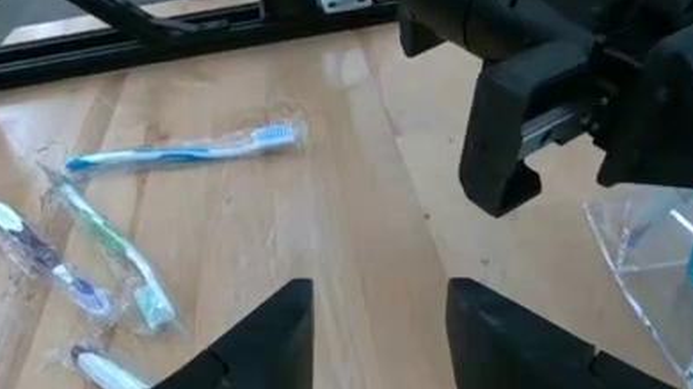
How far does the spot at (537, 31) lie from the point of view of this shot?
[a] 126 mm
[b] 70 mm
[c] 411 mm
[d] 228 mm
d
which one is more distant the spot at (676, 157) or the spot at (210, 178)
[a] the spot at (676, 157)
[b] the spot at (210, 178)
b
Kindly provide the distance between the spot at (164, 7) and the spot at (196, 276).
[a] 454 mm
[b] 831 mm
a
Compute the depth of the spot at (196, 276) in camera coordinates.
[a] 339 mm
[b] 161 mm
a
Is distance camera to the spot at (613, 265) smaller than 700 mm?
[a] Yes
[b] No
a
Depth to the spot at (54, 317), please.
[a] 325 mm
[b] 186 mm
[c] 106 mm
a
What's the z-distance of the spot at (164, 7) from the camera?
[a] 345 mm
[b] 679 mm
b
